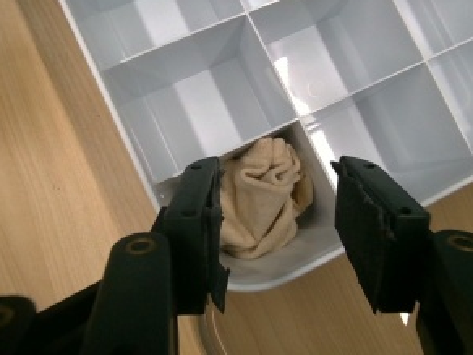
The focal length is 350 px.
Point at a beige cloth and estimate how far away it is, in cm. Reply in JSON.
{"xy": [268, 195], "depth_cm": 17.2}
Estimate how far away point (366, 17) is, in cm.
21.8
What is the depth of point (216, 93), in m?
0.23
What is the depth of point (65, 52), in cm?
22.7
